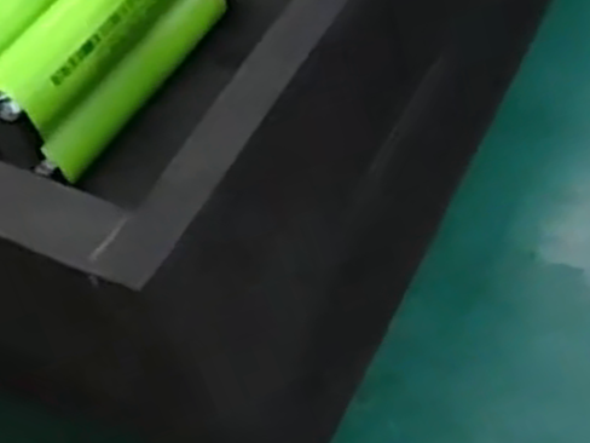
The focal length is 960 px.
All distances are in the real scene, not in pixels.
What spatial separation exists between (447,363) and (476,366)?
0.055ft

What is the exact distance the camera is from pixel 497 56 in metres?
0.594

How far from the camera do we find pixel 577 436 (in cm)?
48.6

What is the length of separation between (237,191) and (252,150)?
15mm

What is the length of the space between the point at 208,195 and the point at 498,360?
26.3 cm

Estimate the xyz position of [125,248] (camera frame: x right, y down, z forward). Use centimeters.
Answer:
(-5.2, 1.0, 32.3)

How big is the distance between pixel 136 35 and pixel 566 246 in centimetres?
49.2

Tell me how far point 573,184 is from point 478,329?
30.0 cm

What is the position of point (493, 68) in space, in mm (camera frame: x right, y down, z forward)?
(122, -93, 588)

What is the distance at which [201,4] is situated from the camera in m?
0.499

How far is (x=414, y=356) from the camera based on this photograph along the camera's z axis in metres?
0.545

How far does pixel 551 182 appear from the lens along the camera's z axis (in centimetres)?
80.7

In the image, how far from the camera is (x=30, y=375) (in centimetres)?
46.5

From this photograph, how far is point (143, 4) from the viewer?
465mm

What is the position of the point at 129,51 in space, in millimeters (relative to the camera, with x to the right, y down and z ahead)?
(-71, -75, 467)

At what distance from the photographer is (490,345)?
544 millimetres

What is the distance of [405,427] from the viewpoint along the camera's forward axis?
20.22 inches
